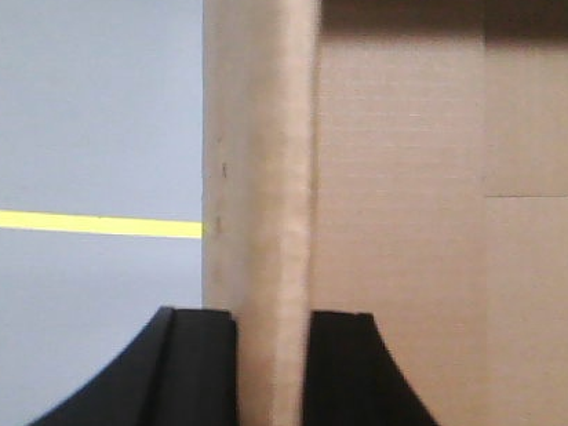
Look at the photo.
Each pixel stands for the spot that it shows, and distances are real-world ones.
distance between the point at (342, 28) and the point at (503, 93) - 0.09 meters
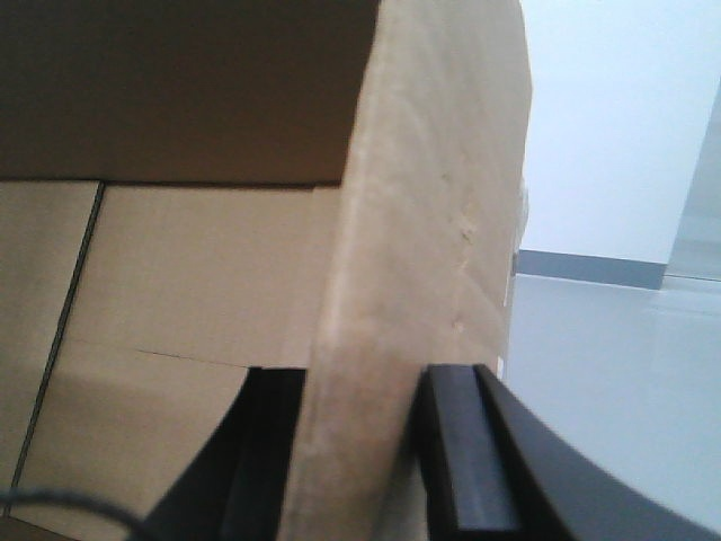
distance between the point at (273, 273) and the point at (311, 51) - 0.17 meters
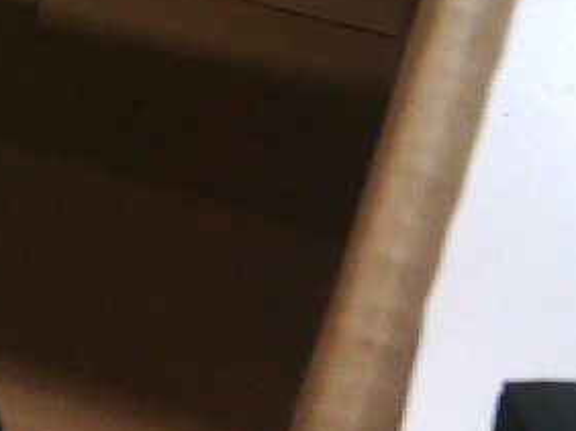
distance between the point at (505, 137) and the point at (215, 33) - 0.11 meters
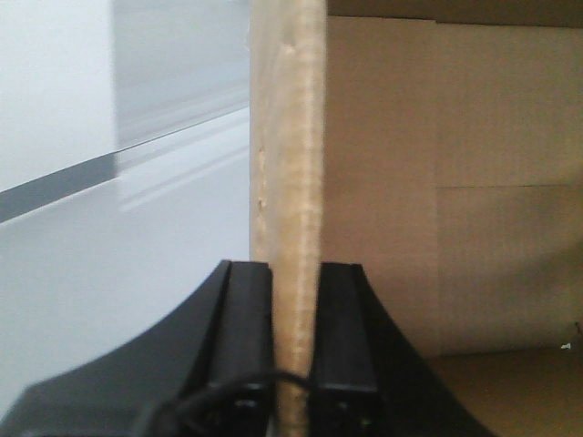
distance between the point at (571, 290) and the wall at pixel (288, 182) - 0.36 meters
